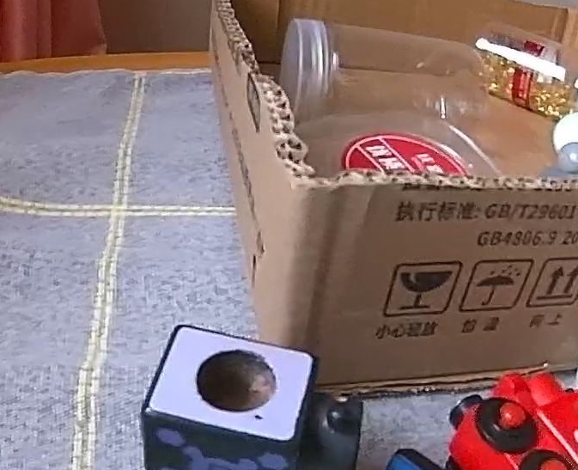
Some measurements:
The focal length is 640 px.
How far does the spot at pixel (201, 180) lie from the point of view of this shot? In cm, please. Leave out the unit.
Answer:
29.0
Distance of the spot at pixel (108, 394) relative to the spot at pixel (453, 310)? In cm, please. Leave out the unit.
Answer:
10.7
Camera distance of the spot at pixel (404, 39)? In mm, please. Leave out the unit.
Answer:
386
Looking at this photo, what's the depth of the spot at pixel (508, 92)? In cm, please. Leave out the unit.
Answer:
37.6
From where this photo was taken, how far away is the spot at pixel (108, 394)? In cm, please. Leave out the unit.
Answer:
18.8
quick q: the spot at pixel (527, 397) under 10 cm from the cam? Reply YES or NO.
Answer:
NO.
